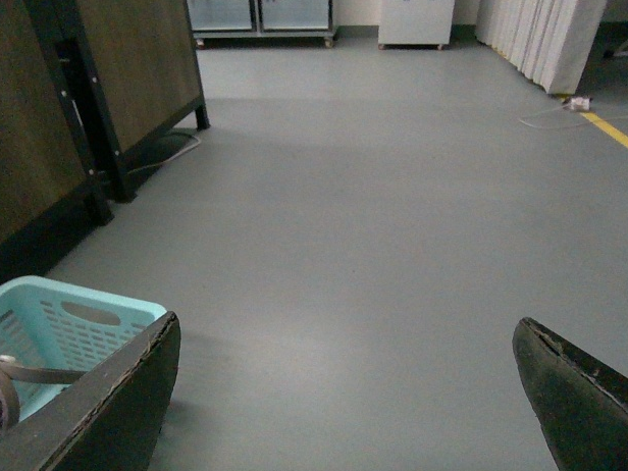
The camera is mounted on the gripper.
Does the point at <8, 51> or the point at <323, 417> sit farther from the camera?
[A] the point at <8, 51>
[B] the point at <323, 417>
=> A
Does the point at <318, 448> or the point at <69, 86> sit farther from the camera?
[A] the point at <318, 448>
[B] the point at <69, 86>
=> B
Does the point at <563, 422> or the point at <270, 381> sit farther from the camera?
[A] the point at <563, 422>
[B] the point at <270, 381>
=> B
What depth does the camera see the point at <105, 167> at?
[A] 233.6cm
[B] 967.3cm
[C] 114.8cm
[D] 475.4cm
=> C
